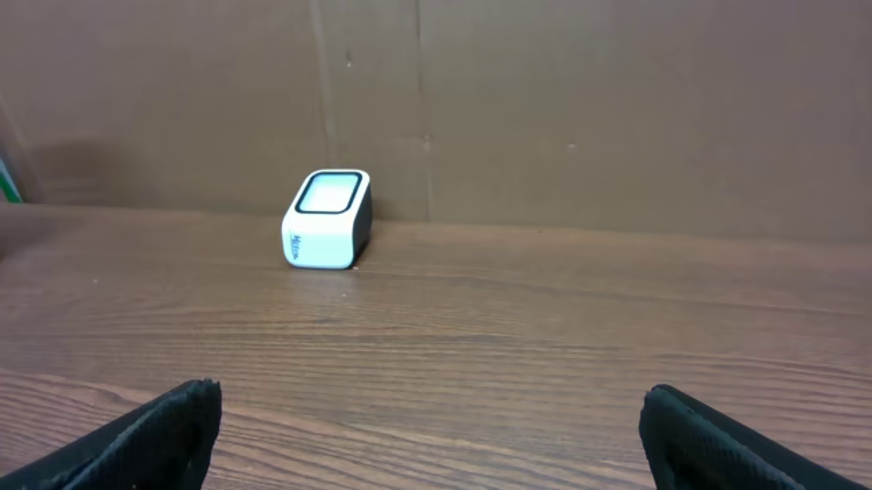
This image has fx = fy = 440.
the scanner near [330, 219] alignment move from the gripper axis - 4.7 inches left, 4.6 inches down
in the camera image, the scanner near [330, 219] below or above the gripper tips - above
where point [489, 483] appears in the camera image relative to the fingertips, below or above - below
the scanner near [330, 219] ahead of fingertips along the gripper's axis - 15.9 inches
